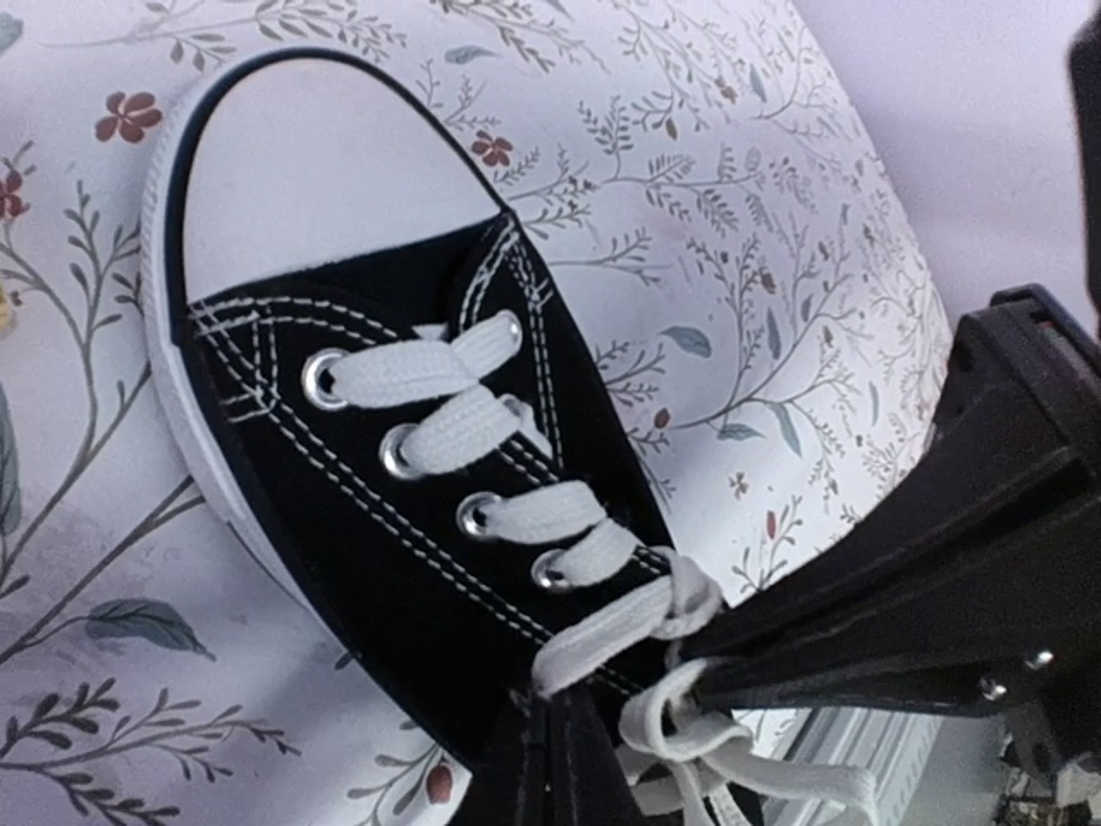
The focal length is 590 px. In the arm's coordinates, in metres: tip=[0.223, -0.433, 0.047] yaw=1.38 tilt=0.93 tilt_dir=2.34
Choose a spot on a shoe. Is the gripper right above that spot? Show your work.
Shoe: pixel (387, 405)
Going straight down, the gripper lands at: (439, 667)
Offset right in the image ≈ -0.032 m
Offset up in the image ≈ 0.049 m
Image right, in the arm's axes = (cos(yaw), sin(yaw)) = (cos(1.38), sin(1.38)) = (0.190, 0.982)
Image up, in the arm's axes = (-sin(yaw), cos(yaw)) = (-0.982, 0.190)
Move = offset right · image right + offset up · image up = -0.032 · (0.190, 0.982) + 0.049 · (-0.982, 0.190) = (-0.054, -0.022) m
New position = tip + move = (0.223, -0.433) + (-0.054, -0.022) = (0.169, -0.455) m
Distance to move = √((-0.054)² + (-0.022)²) = 0.058 m
Lined up (within 0.02 m)? 0.058 ≥ 0.02, so no
